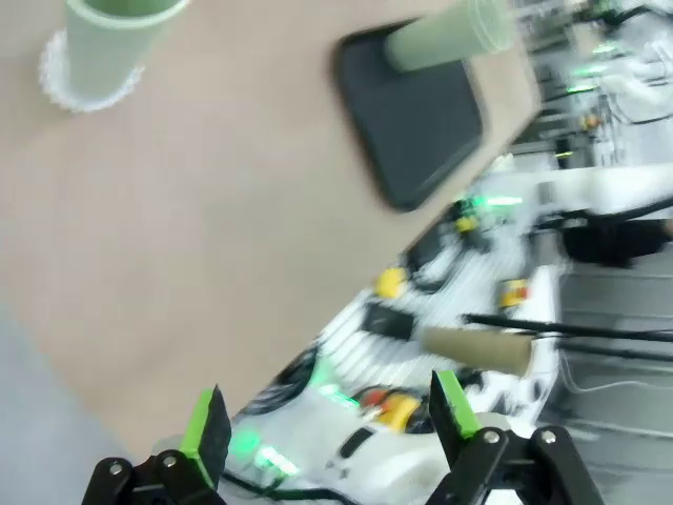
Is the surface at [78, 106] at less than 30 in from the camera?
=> yes
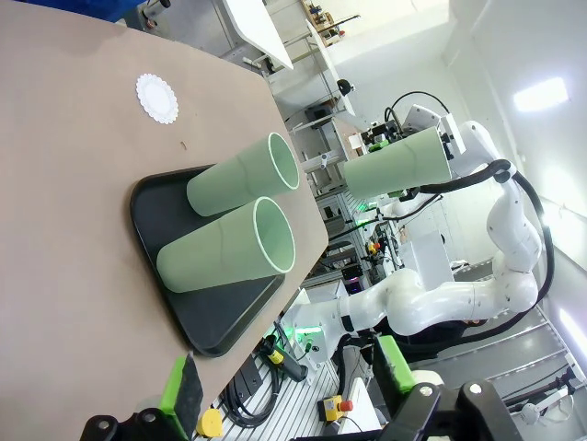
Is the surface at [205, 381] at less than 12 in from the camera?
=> no
